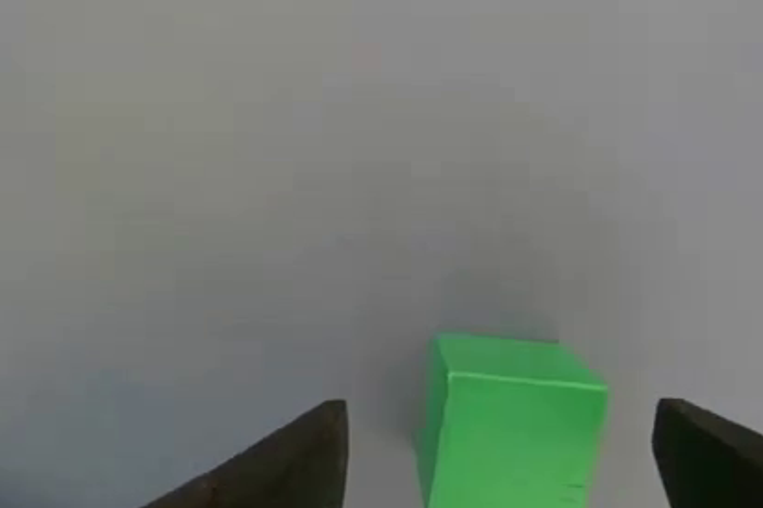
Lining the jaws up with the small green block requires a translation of 0.001 metres right and 0.010 metres up.
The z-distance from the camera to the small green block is 0.096 metres.
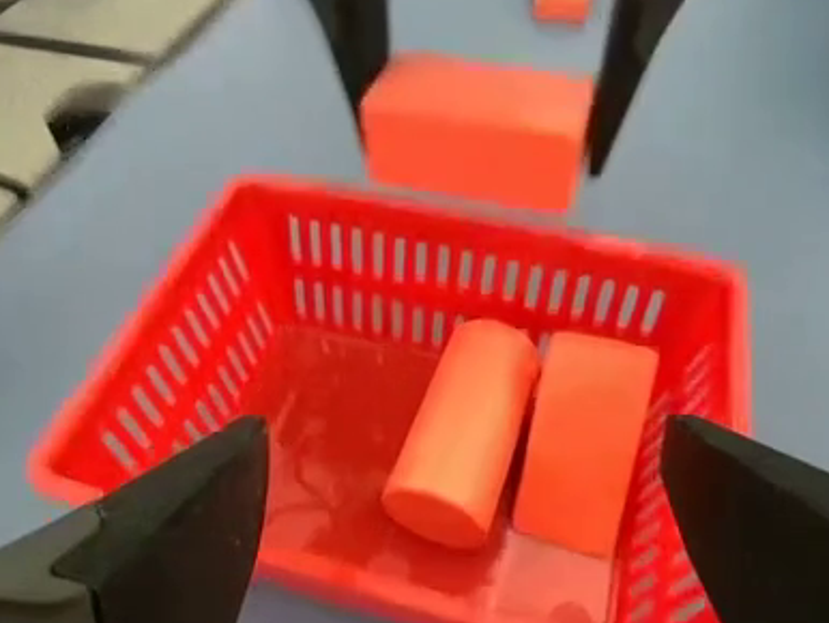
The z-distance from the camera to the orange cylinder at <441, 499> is 0.170 metres.
